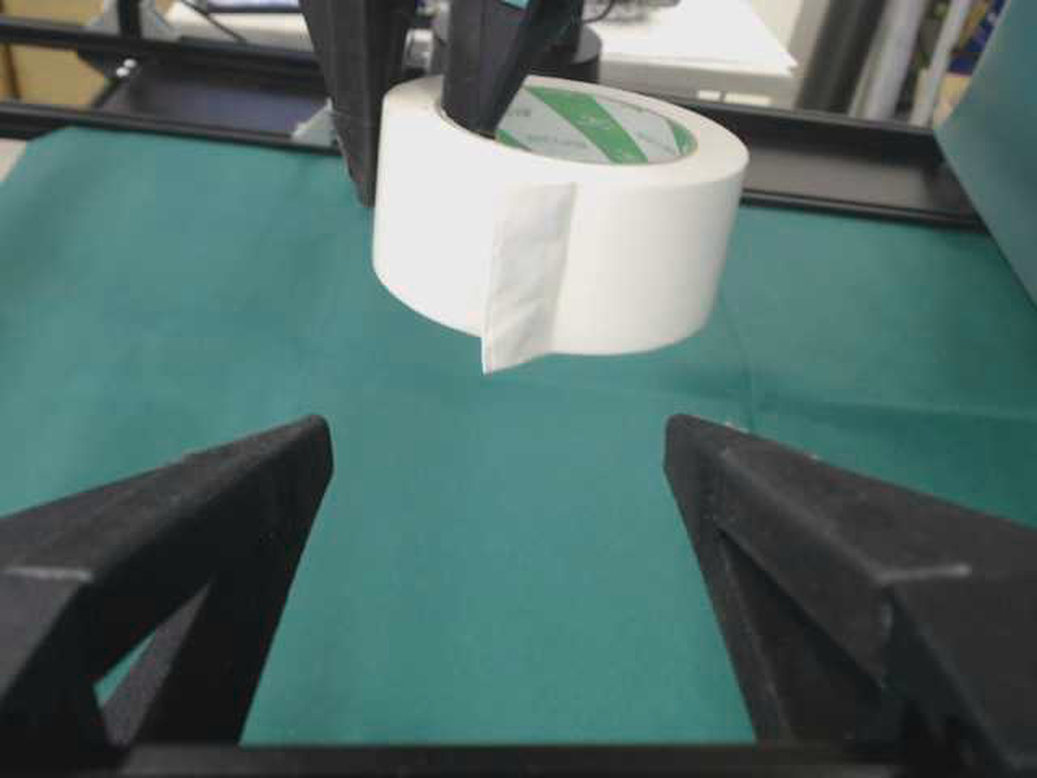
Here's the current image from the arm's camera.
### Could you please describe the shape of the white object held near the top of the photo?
It is a short, hollow cylinder, like a thick ring.

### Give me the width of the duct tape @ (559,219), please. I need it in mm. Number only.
103

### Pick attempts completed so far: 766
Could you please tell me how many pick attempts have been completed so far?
766 pick attempts

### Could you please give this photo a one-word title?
Gripped

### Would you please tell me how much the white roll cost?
I can't tell from the photo.

